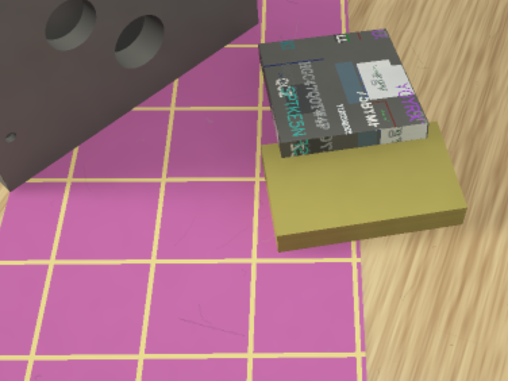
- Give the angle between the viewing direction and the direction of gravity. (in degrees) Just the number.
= 35
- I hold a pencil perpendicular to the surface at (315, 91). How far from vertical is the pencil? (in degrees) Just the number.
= 11
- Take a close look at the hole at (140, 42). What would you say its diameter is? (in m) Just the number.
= 0.037
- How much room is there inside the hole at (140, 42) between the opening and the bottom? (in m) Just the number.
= 0.019
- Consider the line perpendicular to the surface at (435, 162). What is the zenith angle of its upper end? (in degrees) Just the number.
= 0
